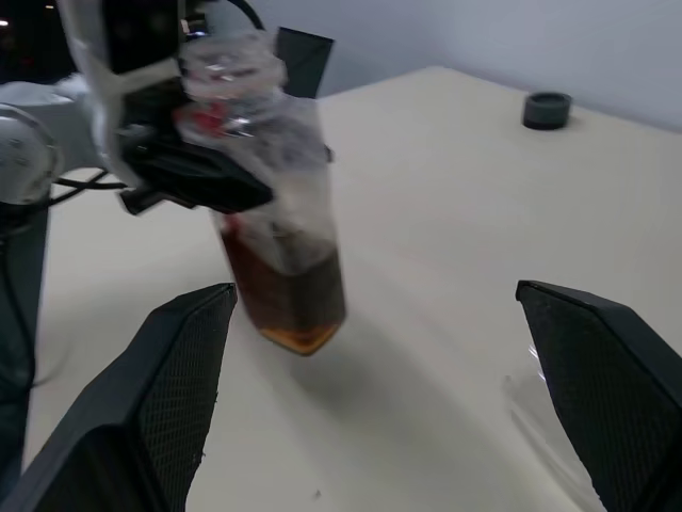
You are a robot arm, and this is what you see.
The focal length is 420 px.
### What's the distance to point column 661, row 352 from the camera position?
66 mm

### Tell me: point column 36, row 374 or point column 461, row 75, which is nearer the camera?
point column 36, row 374

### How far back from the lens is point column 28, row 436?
295 mm

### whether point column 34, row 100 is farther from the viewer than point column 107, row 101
yes

